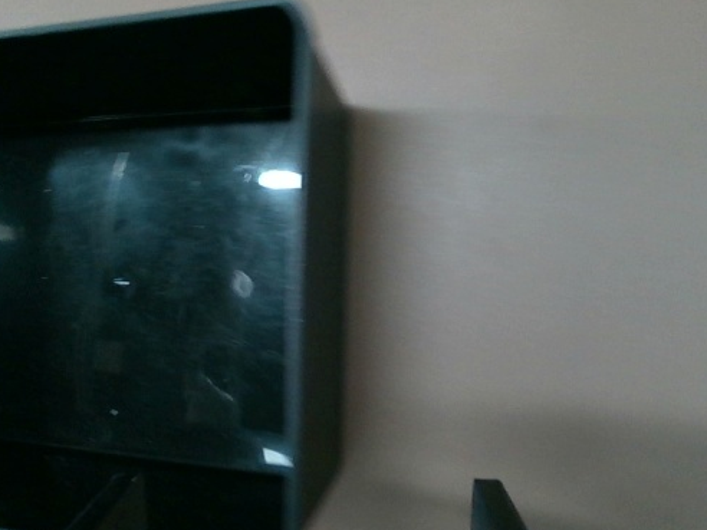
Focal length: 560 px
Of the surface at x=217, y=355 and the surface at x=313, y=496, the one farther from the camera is the surface at x=217, y=355.
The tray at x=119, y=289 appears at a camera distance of 369 millimetres.
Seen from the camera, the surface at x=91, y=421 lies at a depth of 370 millimetres.
